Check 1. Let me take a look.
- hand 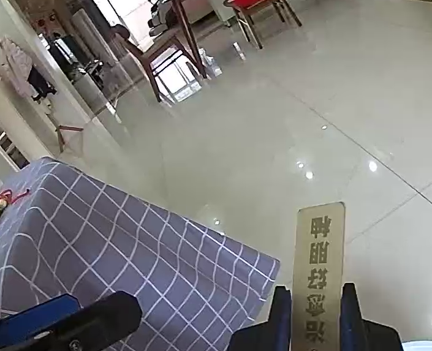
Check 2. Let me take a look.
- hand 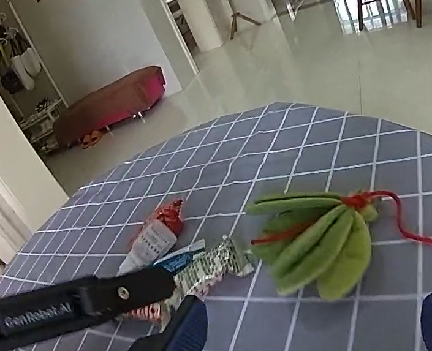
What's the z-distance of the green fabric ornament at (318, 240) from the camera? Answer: approximately 20.3 cm
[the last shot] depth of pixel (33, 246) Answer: approximately 43.8 cm
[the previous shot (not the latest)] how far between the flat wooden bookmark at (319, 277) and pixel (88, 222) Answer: approximately 32.7 cm
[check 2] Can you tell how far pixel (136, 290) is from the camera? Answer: approximately 16.6 cm
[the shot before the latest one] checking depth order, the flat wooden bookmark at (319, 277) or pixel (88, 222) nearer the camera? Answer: the flat wooden bookmark at (319, 277)
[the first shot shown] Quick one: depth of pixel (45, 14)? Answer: approximately 457.9 cm
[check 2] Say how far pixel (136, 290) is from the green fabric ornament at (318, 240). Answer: approximately 10.3 cm
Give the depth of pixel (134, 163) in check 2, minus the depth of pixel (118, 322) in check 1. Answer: 32.2 cm
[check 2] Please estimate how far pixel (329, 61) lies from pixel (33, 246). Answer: approximately 234.8 cm
